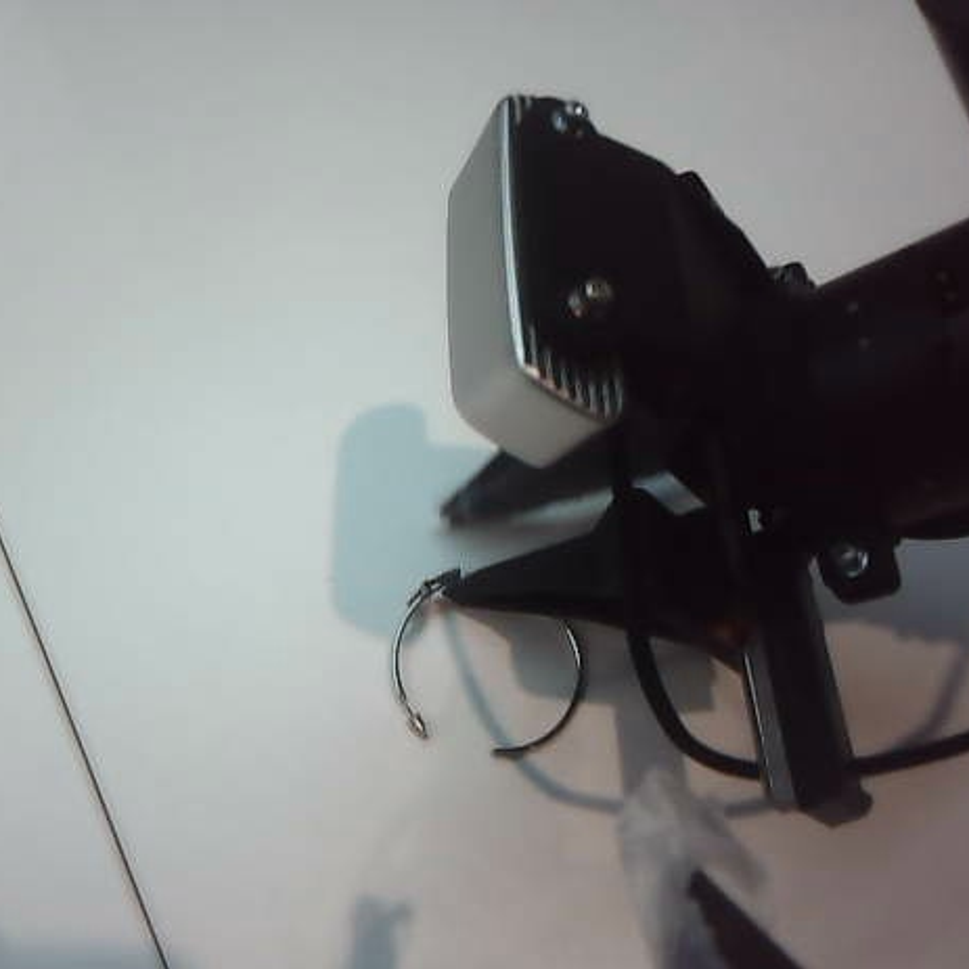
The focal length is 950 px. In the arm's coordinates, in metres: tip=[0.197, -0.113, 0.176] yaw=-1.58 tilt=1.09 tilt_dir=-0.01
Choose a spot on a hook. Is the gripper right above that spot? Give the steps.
Hook: pixel (436, 584)
Where the gripper would land: below the picture
Offset right in the picture ≈ 0.027 m
Offset up in the picture ≈ 0.115 m
Picture right, in the arm's axes = (cos(yaw), sin(yaw)) = (cos(-1.58), sin(-1.58)) = (-0.009, -1.000)
Picture up, in the arm's axes = (-sin(yaw), cos(yaw)) = (1.000, -0.009)
Move = offset right × picture right + offset up × picture up = 0.027 × (-0.009, -1.000) + 0.115 × (1.000, -0.009) = (0.115, -0.028) m
New position = tip + move = (0.197, -0.113) + (0.115, -0.028) = (0.312, -0.141) m
Distance to move = √(0.115² + (-0.028)²) = 0.118 m
Lined up (within 0.02 m)? 0.118 ≥ 0.02, so no
